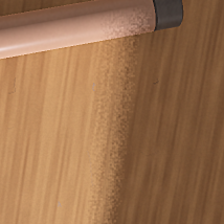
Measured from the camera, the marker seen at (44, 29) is 20.8 centimeters away.
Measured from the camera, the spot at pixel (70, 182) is 24.1 centimeters away.
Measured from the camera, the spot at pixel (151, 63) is 23.9 centimeters away.
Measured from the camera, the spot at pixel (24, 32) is 20.7 centimeters away.
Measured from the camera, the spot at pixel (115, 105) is 23.9 centimeters away.
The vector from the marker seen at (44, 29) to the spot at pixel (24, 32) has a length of 0.8 centimeters.
